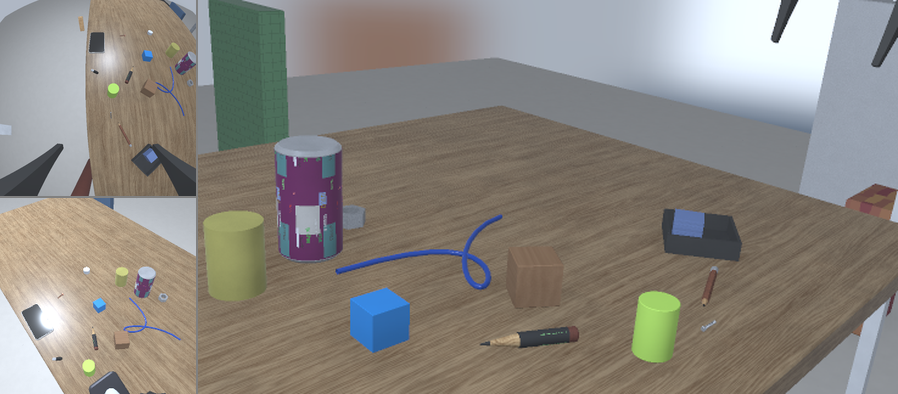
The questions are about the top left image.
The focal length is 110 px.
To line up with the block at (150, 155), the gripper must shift right.
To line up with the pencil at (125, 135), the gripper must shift right.
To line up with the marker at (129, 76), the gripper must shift right.
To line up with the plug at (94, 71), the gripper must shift left.
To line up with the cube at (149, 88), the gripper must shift right.
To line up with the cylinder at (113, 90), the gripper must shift right.
